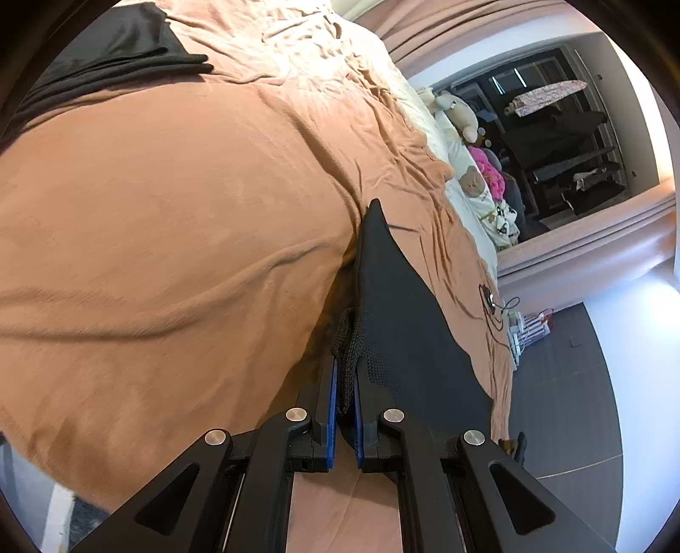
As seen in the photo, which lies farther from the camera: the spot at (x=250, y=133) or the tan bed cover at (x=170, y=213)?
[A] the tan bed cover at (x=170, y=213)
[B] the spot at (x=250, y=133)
[B]
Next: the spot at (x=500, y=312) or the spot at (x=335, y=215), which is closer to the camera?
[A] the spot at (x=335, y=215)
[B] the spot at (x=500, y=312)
[A]
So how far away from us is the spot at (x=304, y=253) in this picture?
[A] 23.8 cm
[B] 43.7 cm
[A]
